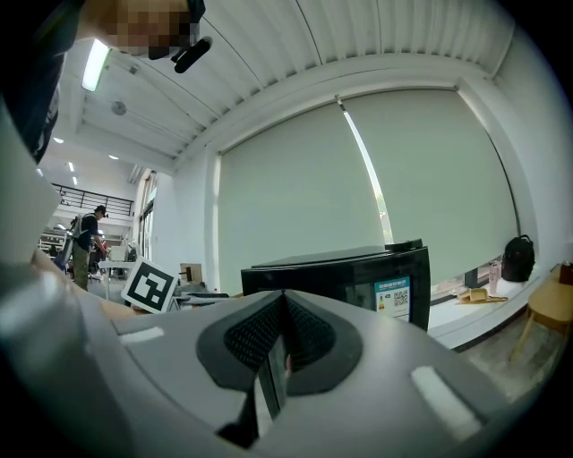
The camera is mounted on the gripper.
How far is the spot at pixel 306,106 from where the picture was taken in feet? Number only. 3.7
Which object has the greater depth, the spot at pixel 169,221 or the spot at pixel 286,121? spot at pixel 169,221
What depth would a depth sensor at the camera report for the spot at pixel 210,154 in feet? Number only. 5.1
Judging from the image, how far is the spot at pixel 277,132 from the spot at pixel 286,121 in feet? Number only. 0.6
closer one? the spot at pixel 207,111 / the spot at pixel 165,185 spot at pixel 207,111
